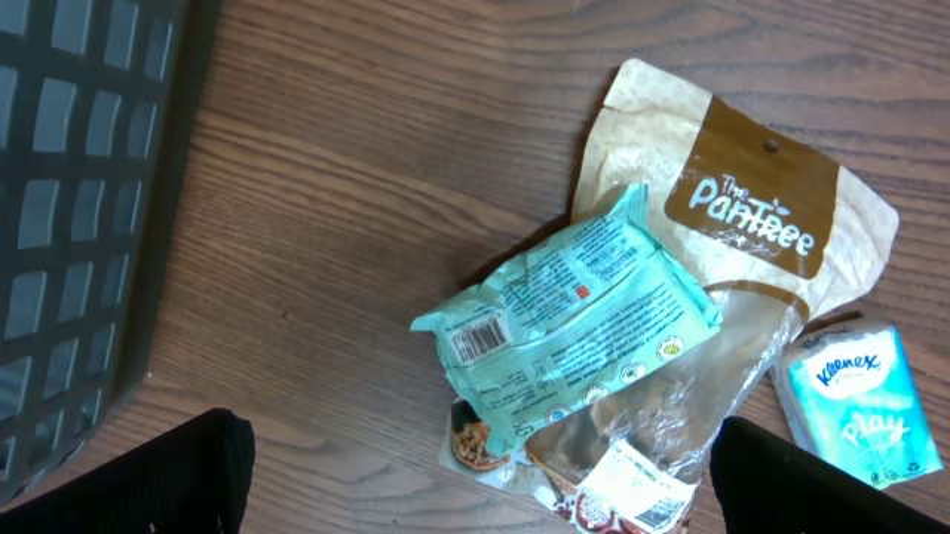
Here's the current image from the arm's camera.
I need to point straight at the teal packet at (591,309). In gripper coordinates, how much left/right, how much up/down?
Right: 51 millimeters, then down: 38 millimeters.
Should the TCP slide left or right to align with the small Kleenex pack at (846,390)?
Right.
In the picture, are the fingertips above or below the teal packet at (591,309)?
Below.
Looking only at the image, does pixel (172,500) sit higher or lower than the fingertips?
Lower.
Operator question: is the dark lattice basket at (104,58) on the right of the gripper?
No.
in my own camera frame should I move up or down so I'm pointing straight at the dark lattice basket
Up.
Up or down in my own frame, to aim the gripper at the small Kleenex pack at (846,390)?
Down.
